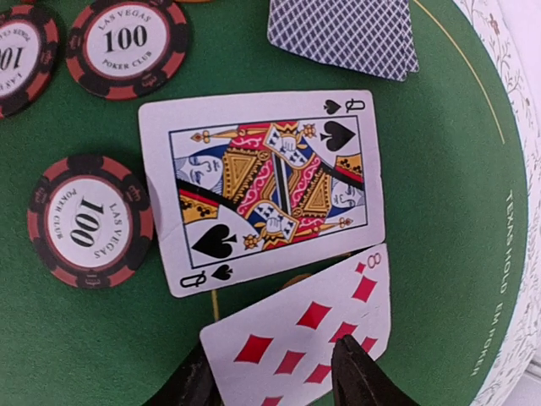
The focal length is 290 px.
Between the spot at (x=68, y=27) and the spot at (x=472, y=376), which is nearer the lens?
The spot at (x=68, y=27) sits closer.
Please estimate how far the spot at (x=155, y=303) lies from the spot at (x=136, y=295). (in millimetres)
My estimate is 7 mm.
How far does the spot at (x=229, y=59) sit from the spot at (x=216, y=141)? (in millimetres)
About 28 mm apart.
